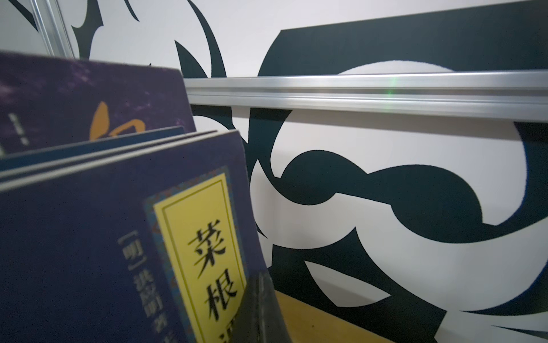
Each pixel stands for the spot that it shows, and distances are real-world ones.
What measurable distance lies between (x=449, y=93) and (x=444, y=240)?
0.152 metres

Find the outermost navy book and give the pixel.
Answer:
(118, 252)

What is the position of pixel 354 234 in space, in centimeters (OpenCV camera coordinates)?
(12.3, 7.6, 25.6)

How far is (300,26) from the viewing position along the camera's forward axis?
0.202 meters

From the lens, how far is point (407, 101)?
0.522ft

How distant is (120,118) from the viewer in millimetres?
83

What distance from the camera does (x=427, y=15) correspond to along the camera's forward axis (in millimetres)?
159

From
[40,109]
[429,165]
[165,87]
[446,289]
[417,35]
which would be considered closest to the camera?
[40,109]

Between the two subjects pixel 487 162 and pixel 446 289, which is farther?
pixel 446 289

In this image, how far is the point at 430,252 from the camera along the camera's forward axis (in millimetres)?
221

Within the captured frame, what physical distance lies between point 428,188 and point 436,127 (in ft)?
0.195

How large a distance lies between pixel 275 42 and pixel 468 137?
0.683ft

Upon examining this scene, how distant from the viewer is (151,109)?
91mm

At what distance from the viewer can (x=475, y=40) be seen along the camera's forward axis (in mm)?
152

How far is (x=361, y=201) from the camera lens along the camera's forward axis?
0.783ft

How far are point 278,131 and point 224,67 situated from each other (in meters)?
0.108

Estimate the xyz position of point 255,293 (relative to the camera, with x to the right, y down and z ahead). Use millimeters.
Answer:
(-3, 45, 78)

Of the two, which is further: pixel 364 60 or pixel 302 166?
pixel 302 166
